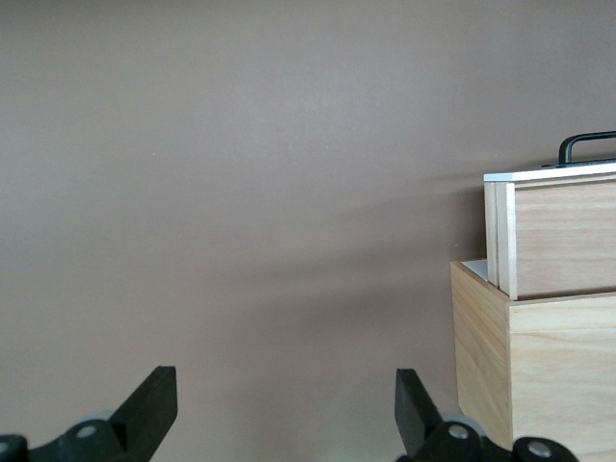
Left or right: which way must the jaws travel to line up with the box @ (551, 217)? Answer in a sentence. From the hand's current position, the box @ (551, 217) is to the right.
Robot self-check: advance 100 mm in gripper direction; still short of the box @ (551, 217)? yes
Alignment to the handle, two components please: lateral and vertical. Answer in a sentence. You point straight at the handle after moving 312 mm right and 139 mm up.
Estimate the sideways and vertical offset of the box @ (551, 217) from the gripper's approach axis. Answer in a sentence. The alignment correction needed for the box @ (551, 217) in gripper coordinates is 300 mm right and 59 mm up.
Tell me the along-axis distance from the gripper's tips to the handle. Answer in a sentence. Along the tool axis, the handle sits beyond the tool tip by 288 mm.
